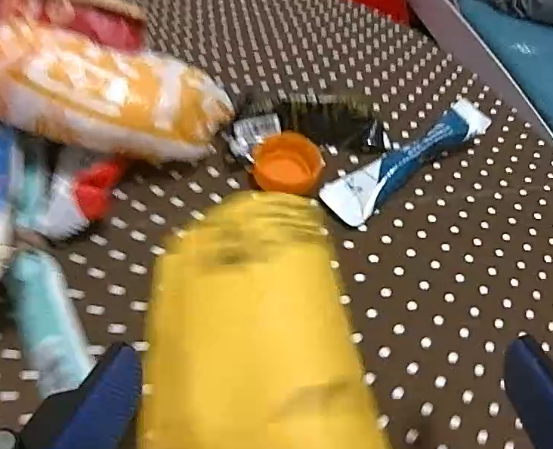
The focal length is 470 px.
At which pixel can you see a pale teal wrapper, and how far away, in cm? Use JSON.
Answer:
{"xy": [50, 315], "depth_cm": 13.9}

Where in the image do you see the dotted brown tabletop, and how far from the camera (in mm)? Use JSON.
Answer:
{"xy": [469, 284], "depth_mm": 179}

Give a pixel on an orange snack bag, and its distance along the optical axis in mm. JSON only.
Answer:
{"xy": [91, 87], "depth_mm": 169}

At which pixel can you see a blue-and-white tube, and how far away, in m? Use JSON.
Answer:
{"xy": [406, 162], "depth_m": 0.206}

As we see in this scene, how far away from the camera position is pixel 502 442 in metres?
0.14

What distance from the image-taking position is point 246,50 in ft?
0.92

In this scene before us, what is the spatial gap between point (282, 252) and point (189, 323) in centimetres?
3.3

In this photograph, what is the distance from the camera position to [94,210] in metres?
0.17

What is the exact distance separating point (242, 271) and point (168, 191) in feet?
0.29

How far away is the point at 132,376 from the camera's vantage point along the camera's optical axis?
10.6 centimetres

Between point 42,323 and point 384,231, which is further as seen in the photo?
point 384,231

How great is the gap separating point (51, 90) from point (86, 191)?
0.04 meters

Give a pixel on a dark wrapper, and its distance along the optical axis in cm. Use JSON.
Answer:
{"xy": [316, 118], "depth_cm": 21.7}

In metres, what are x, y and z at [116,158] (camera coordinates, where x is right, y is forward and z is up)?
(-0.070, 0.193, 0.028)

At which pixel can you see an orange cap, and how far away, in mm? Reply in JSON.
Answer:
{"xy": [290, 162], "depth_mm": 206}

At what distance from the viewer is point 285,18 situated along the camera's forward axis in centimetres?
31.5

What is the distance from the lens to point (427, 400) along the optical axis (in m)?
0.15

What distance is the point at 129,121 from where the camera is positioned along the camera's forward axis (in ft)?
0.57

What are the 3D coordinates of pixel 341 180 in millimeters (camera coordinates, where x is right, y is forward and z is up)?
(29, 205, 20)

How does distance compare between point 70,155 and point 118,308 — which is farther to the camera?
point 70,155

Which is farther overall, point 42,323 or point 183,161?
point 183,161

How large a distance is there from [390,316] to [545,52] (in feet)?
3.63

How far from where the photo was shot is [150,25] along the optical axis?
0.982 feet
